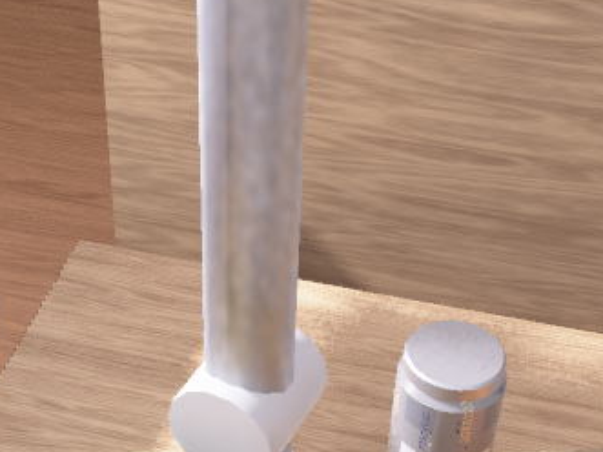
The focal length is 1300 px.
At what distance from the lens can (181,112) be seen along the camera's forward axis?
3.851ft

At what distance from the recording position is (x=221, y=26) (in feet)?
2.089

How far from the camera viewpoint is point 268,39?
0.638 m

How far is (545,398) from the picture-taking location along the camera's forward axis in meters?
1.008

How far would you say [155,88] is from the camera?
1.165 meters

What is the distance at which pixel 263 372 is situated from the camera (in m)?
0.774
